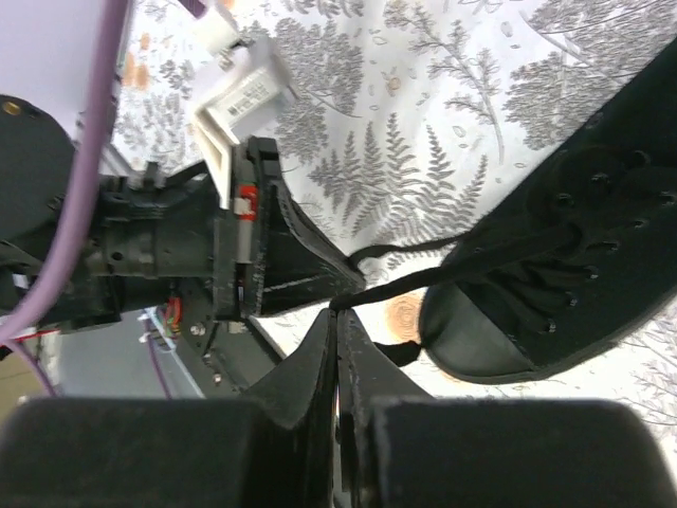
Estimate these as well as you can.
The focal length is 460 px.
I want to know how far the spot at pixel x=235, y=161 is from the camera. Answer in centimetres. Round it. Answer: 22 cm from the camera.
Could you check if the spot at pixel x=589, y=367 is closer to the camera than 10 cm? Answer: no
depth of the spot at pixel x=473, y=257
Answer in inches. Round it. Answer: 9 in from the camera.
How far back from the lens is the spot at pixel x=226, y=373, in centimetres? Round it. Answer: 47 cm.
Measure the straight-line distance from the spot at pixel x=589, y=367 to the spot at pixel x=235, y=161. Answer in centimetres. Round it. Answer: Roughly 21 cm in a straight line.
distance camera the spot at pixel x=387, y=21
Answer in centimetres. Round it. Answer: 30 cm.
